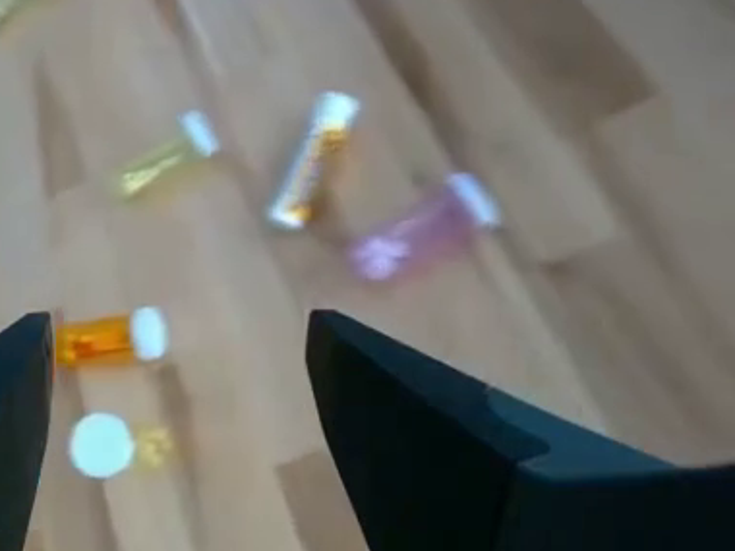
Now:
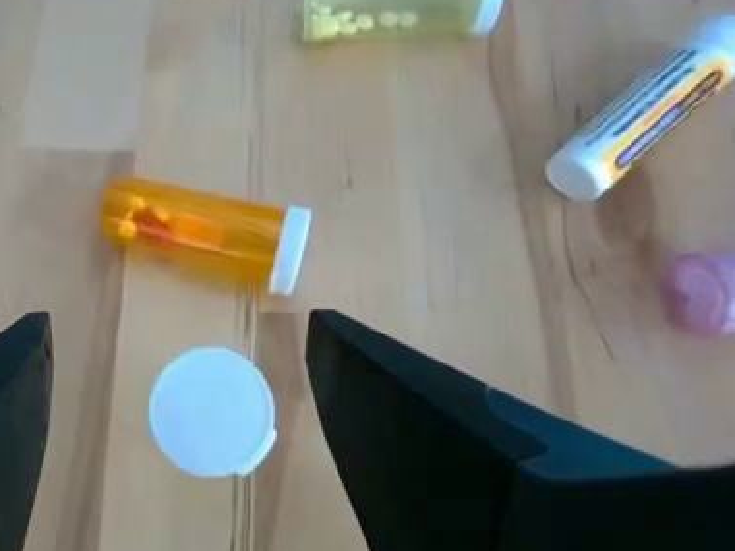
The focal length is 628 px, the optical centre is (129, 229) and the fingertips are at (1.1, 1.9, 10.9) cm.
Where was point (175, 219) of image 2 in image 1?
[90, 339]
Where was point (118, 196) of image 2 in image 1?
[59, 338]
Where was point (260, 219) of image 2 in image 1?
[127, 322]
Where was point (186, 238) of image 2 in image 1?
[100, 347]
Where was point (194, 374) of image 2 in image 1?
[105, 425]
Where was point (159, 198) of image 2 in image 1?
[79, 330]
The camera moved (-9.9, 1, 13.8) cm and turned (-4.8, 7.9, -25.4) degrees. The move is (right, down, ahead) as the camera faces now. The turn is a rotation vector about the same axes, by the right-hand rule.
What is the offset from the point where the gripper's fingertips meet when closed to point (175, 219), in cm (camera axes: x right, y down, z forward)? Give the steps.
Same point in image 1: (90, 339)
Lens distortion: small
Without the rotation = (90, 339) rotated by (4.8, -7.9, 25.4) degrees = (-28, 242)
Shift in x = -28 − 175 = -203 px
Pixels from centre = -28 − 129 = -157 px
Depth = (focal length × move right − pixels from centre × move ahead) ÷ shift = (628 × (-9.9) − (-157) × 13.8) ÷ (-203) = (-6217.2 − (-2166.6)) ÷ (-203) = -4050.6 ÷ (-203) = 20.0 cm
Right of the camera = (x − centre x) × depth ÷ focal length = (175 − 129) × 20.0 ÷ 628 = 1.5 cm
Down from the camera = (y − centre y) × depth ÷ focal length = (219 − 229) × 20.0 ÷ 628 = -0.3 cm
From the fingertips = (right, down, depth) − fingertips = (1.5, -0.3, 20.0) − (1.1, 1.9, 10.9) = (0.4, -2.2, 9.1) cm
Between the fingers? no
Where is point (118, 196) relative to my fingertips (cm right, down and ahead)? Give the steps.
Same point in image 1: (59, 338)
Lens distortion: small
Without the rotation = (59, 338) rotated by (4.8, -7.9, 25.4) degrees = (-57, 228)
Shift in x = -57 − 118 = -175 px
Pixels from centre = -57 − 129 = -186 px
Depth = (focal length × move right − pixels from centre × move ahead) ÷ shift = (628 × (-9.9) − (-186) × 13.8) ÷ (-175) = (-6217.2 − (-2566.8)) ÷ (-175) = -3650.4 ÷ (-175) = 20.9 cm
Right of the camera = (x − centre x) × depth ÷ focal length = (118 − 129) × 20.9 ÷ 628 = -0.4 cm
Down from the camera = (y − centre y) × depth ÷ focal length = (196 − 229) × 20.9 ÷ 628 = -1.1 cm
From the fingertips = (right, down, depth) − fingertips = (-0.4, -1.1, 20.9) − (1.1, 1.9, 10.9) = (-1.5, -3.0, 10.0) cm
Between the fingers? no
